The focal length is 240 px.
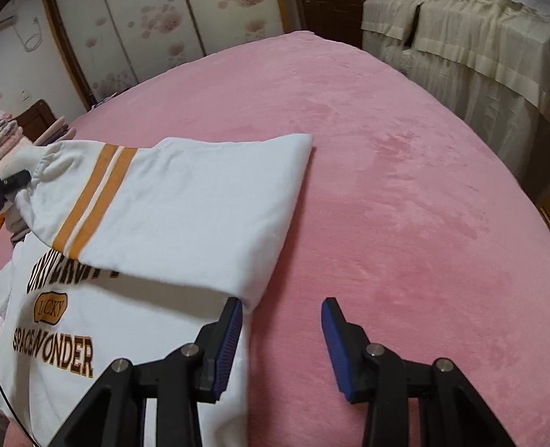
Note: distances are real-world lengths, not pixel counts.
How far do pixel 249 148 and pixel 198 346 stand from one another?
0.211 meters

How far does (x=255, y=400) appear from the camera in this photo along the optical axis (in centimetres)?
11.2

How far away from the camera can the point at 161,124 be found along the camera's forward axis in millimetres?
426

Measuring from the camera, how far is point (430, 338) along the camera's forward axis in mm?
106

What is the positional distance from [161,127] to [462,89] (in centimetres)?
100.5

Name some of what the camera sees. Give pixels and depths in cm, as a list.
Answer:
- pink bed (399, 205): 17.3 cm
- white sweatshirt (130, 316): 16.0 cm

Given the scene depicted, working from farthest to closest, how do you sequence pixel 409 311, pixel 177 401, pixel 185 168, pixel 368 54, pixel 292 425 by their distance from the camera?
1. pixel 368 54
2. pixel 185 168
3. pixel 409 311
4. pixel 292 425
5. pixel 177 401

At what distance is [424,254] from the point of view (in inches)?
5.55

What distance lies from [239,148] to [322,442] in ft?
0.871

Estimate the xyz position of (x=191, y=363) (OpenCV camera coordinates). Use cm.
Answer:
(-2.9, 4.7, 6.8)

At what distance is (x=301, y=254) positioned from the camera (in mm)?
168

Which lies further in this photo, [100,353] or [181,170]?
[181,170]

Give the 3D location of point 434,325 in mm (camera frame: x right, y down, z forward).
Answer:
(94, 58, 110)

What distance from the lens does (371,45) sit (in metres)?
1.248

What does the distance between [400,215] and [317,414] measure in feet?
0.486

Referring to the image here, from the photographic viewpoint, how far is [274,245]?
15.6 centimetres

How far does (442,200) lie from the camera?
0.165 metres

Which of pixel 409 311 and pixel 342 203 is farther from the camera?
pixel 342 203
